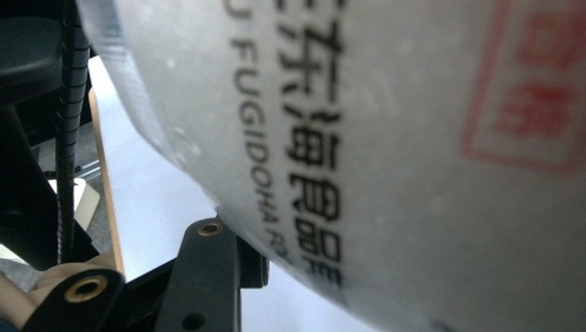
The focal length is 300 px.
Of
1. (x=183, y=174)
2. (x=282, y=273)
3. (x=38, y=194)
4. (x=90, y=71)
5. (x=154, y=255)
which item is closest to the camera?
(x=282, y=273)

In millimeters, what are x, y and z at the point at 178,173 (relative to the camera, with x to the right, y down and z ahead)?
(-86, 6, 227)

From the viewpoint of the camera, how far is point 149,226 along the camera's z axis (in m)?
0.206

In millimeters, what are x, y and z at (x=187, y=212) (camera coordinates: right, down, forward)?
(-72, 32, 207)

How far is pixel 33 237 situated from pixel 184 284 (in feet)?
1.047

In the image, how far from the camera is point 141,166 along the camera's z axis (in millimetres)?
237

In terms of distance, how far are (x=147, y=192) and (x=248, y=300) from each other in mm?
114

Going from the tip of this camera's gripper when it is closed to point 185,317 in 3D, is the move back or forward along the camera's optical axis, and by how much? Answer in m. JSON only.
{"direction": "back", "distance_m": 0.055}

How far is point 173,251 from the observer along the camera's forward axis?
0.192 metres

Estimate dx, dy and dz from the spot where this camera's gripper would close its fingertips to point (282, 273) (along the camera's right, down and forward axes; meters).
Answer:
(-0.014, 0.055, 0.060)

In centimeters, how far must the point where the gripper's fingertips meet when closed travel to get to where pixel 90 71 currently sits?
32.9

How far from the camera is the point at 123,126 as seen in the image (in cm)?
26.7

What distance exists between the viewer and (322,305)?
16.0cm

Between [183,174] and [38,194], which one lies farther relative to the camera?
[38,194]

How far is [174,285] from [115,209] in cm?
18.6

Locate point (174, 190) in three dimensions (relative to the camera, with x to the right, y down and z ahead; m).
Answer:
(-0.086, 0.018, 0.219)

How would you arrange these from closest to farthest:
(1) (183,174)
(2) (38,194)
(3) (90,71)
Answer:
(1) (183,174) → (2) (38,194) → (3) (90,71)

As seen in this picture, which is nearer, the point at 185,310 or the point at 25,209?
the point at 185,310

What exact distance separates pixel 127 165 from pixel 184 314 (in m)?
0.216

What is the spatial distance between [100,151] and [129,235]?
96mm

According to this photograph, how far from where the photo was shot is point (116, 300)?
6.3cm

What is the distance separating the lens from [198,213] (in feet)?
0.672

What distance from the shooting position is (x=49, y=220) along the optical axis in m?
0.285

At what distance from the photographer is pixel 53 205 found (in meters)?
0.282

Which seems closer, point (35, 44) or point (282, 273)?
point (282, 273)

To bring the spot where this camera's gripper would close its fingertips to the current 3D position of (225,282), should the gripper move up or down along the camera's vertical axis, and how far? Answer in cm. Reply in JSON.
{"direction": "down", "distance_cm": 1.9}

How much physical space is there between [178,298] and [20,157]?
0.261m
